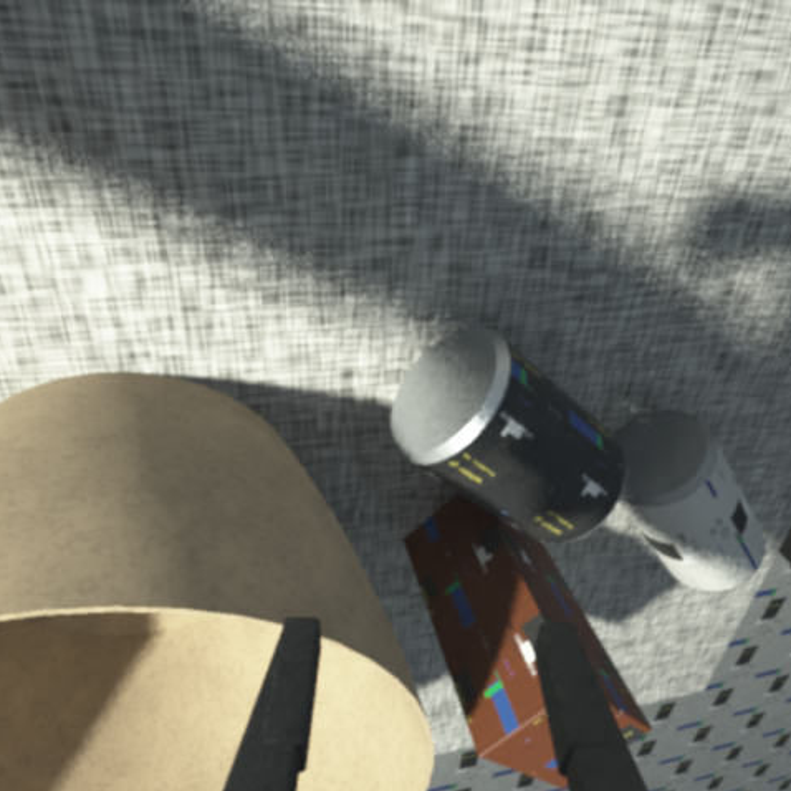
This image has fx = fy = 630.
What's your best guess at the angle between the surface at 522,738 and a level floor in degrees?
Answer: Approximately 1°
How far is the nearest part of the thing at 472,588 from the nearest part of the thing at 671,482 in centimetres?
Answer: Approximately 5.6 centimeters
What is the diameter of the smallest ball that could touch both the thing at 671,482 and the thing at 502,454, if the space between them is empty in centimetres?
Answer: Approximately 2.8 centimeters
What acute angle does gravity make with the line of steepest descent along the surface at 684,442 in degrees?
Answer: Approximately 0°
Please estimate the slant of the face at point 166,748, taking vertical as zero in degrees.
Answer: Approximately 12°
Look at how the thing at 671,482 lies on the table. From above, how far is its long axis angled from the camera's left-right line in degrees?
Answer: Approximately 54°
